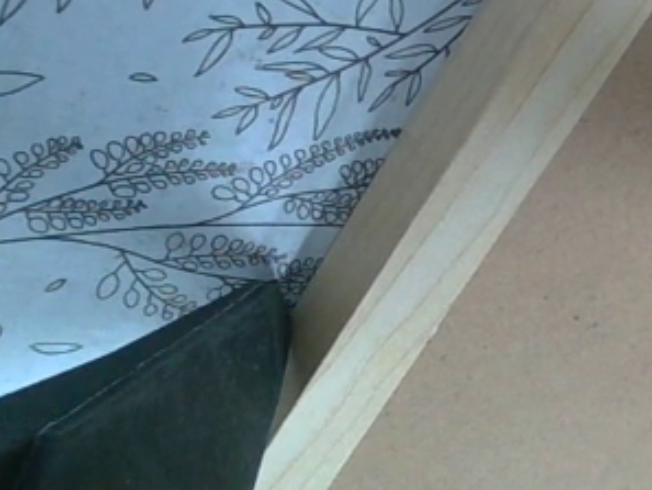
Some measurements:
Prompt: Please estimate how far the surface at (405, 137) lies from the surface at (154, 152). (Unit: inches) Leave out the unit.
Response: 1.4

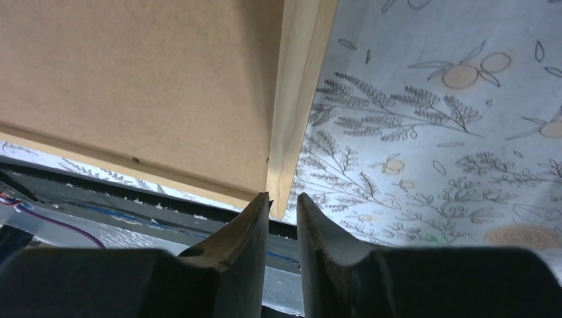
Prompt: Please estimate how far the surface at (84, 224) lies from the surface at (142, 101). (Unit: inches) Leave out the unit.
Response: 16.3

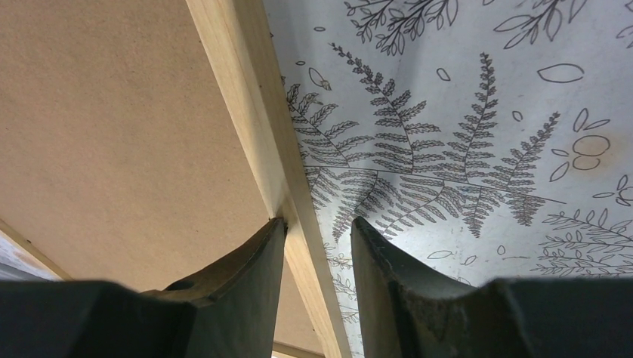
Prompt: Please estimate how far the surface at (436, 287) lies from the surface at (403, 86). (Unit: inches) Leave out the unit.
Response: 2.5

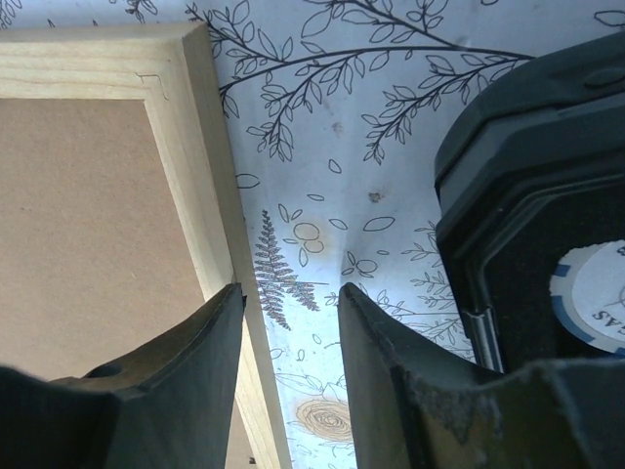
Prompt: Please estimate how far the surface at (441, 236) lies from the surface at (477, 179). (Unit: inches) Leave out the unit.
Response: 0.5

